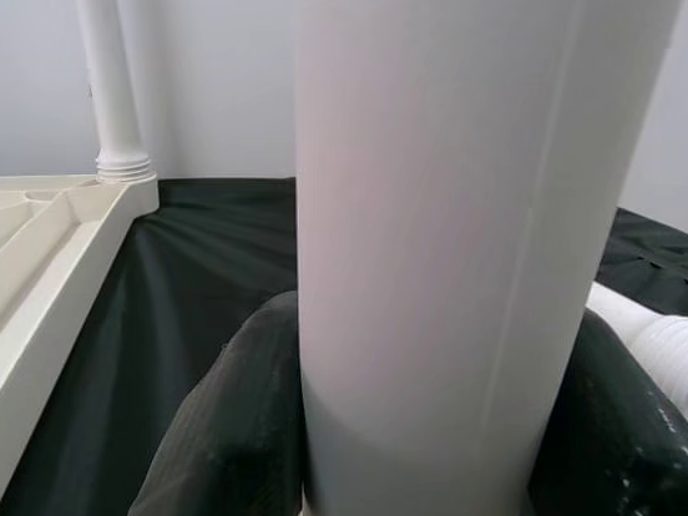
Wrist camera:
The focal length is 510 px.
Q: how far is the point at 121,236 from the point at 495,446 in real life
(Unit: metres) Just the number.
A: 0.460
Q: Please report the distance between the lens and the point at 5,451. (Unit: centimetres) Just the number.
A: 20.9
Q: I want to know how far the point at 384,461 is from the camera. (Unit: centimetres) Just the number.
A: 6.2
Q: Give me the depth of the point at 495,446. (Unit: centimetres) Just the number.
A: 6.1
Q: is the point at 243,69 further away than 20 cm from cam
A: yes
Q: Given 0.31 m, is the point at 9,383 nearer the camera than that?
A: yes
